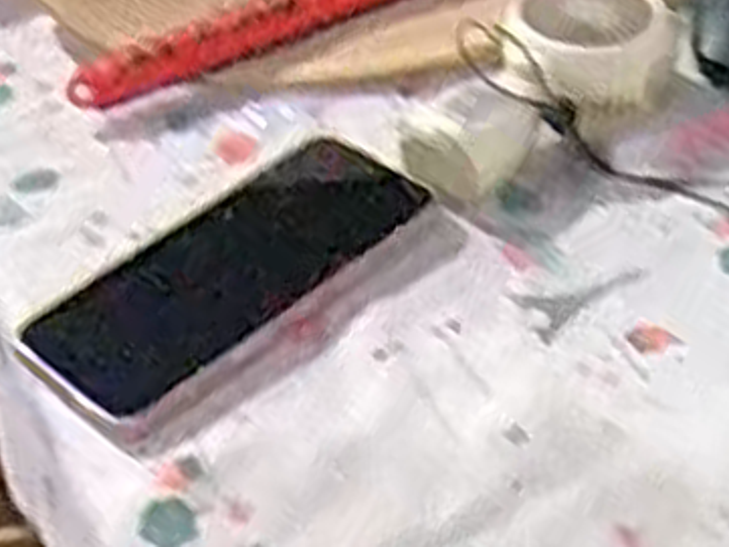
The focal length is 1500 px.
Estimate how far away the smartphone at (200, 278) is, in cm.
55.3
